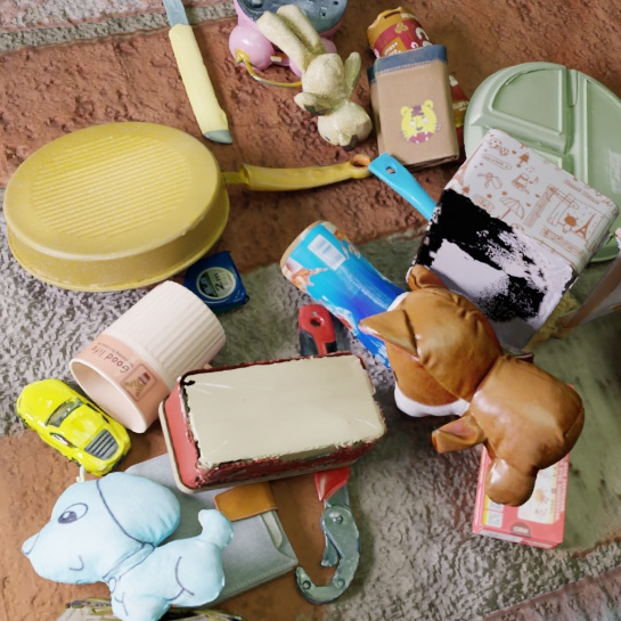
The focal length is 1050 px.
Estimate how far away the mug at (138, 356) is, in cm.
88.8
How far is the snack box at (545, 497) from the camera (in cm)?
93.5
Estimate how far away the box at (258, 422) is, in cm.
84.8
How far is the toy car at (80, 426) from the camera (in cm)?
87.5
